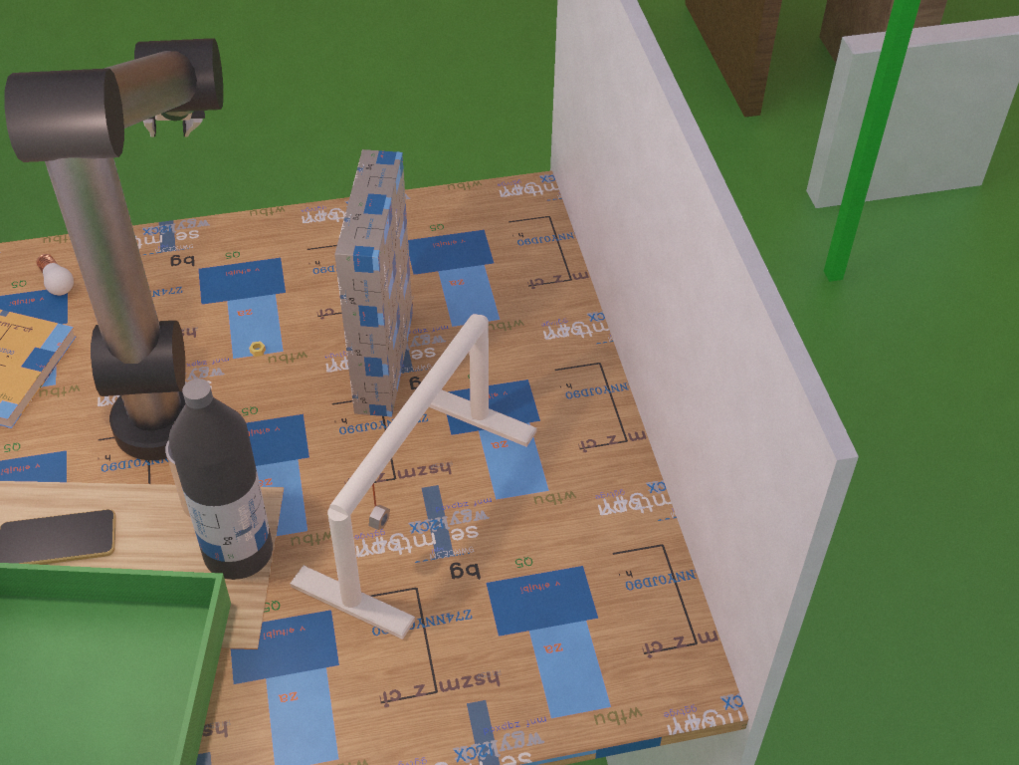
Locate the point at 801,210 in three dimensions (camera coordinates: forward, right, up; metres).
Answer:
(3.533, 0.777, 0.457)

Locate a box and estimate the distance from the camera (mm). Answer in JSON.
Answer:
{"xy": [375, 281], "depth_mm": 1630}

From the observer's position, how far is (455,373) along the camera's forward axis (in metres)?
1.880

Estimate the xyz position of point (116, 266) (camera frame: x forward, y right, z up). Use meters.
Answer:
(1.540, -0.455, 0.134)

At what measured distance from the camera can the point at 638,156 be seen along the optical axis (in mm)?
1639

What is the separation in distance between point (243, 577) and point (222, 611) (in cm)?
7.3

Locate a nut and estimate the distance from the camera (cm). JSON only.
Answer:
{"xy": [379, 517], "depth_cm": 157.3}

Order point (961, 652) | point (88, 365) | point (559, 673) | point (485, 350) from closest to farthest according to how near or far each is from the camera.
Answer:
point (559, 673) → point (485, 350) → point (88, 365) → point (961, 652)

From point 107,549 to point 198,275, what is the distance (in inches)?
19.79

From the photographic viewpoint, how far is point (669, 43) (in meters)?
4.027

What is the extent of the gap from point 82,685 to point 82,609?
4.15 inches

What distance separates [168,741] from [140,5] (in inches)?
124.34

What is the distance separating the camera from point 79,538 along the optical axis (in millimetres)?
1677

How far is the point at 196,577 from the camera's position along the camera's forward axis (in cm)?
157.4

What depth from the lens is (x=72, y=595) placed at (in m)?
1.619

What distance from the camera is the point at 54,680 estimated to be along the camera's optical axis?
5.091ft

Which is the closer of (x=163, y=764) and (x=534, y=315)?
(x=163, y=764)

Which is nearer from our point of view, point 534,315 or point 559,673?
point 559,673

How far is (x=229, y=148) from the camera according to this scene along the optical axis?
3678 millimetres
